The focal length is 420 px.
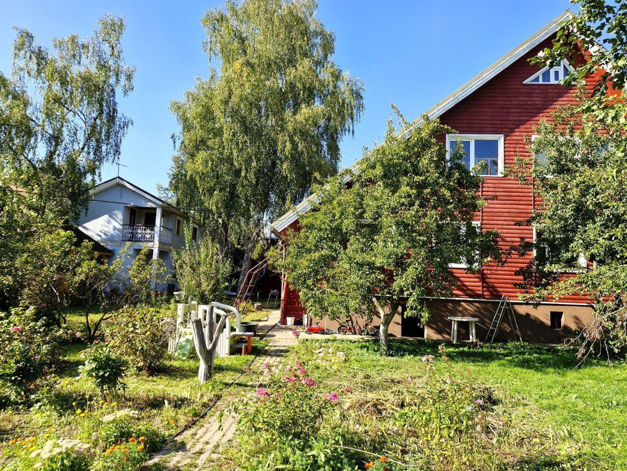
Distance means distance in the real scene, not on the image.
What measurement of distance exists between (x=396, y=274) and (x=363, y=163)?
2959 millimetres

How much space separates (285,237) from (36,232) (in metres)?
6.50

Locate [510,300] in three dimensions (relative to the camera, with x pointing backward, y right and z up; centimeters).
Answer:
(-1330, 623, -205)

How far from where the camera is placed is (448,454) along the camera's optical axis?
4.02m

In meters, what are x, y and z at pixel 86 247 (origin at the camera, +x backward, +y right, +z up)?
(-11.42, -6.21, -0.33)

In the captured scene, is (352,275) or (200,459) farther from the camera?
(352,275)

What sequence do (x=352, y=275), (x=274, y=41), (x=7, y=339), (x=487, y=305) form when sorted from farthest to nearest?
(x=274, y=41)
(x=487, y=305)
(x=352, y=275)
(x=7, y=339)

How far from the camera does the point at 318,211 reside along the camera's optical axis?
11824mm

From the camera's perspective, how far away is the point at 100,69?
23733mm

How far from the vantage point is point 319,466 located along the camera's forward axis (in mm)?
4223

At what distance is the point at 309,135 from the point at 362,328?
1235 cm

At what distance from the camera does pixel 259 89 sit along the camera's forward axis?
22.5m

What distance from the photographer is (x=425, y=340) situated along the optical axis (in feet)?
43.0

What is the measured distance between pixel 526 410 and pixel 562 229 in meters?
5.49

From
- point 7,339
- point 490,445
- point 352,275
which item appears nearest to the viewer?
point 490,445

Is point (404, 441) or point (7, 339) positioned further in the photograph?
point (7, 339)

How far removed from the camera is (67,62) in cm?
2289

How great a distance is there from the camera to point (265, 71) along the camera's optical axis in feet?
77.4

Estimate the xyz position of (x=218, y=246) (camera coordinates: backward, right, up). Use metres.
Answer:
(-20.44, -4.66, -0.53)

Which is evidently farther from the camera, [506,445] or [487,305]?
[487,305]

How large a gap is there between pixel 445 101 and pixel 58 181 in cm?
2038

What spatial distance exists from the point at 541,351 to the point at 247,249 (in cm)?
1574

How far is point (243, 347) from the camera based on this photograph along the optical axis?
1045cm
